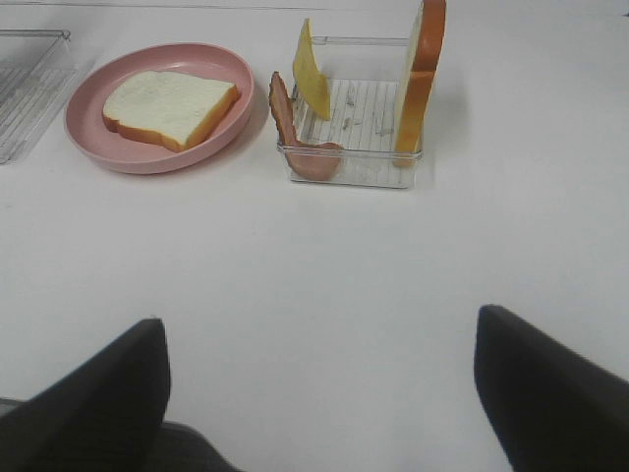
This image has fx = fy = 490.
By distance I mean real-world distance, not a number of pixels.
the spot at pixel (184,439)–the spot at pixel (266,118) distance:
34.0 cm
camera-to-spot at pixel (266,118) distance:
55.2 cm
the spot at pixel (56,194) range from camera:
49.6 cm
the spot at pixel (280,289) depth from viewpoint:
40.9 cm
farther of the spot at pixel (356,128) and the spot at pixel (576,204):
the spot at pixel (356,128)
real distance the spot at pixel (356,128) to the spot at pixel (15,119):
39.6 cm
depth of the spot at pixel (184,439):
34.0 cm
